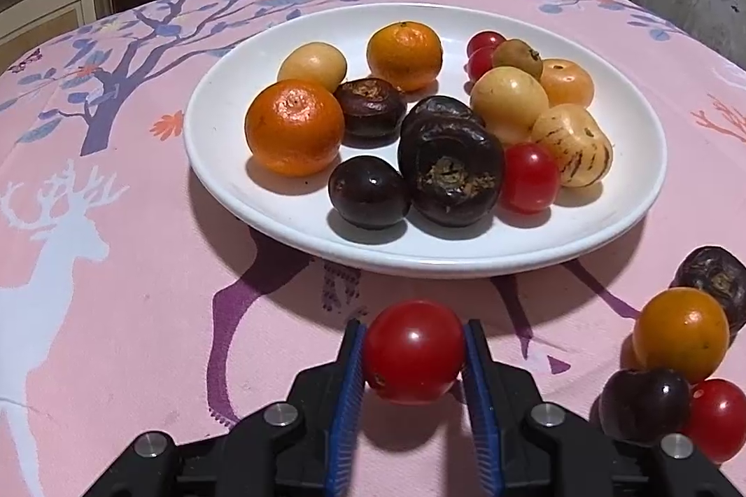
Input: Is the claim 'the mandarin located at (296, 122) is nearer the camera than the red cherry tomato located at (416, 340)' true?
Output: No.
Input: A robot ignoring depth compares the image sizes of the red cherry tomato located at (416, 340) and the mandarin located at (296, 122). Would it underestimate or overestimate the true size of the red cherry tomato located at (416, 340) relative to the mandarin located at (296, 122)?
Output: Overestimate.
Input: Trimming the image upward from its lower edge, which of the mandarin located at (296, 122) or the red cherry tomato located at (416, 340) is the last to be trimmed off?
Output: The mandarin.
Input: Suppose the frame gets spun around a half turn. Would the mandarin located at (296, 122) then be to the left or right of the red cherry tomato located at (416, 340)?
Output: Right.
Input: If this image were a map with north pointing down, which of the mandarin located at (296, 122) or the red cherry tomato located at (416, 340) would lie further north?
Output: The red cherry tomato.
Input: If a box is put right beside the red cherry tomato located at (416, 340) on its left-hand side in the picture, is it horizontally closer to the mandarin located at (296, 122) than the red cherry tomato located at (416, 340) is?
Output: Yes.
